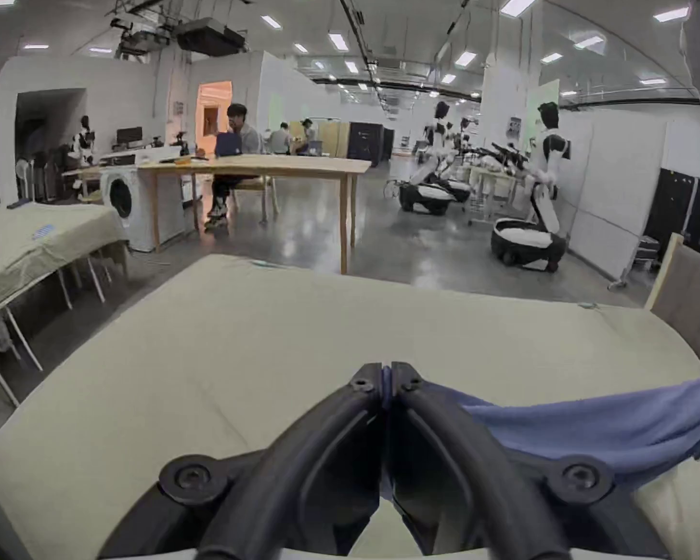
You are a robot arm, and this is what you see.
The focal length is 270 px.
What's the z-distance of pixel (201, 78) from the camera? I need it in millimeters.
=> about 5145 millimeters
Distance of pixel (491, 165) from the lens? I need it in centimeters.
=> about 316.1 centimeters
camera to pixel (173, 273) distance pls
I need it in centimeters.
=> about 175.2 centimeters
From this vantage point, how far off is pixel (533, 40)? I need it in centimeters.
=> about 312.5 centimeters
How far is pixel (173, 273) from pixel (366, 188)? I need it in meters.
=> about 3.963 meters
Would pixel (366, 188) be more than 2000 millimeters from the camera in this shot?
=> yes
